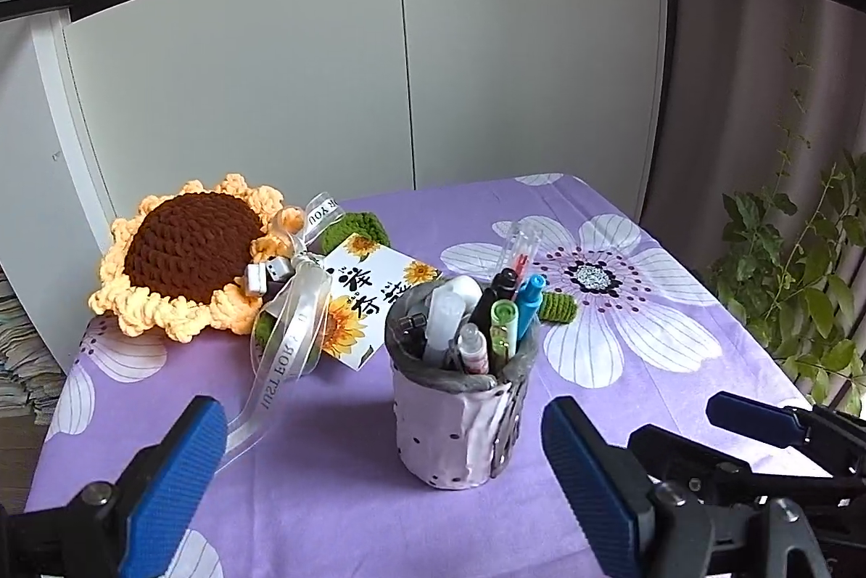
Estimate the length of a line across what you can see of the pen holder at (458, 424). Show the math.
True span: about 6.2 cm
Edge pixels: (395, 414), (523, 401)
Span in pixels = sqrt((523 - 395)^2 + (414 - 401)^2) = 129 px
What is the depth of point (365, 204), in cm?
50.7
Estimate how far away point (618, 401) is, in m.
0.266
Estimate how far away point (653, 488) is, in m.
0.070
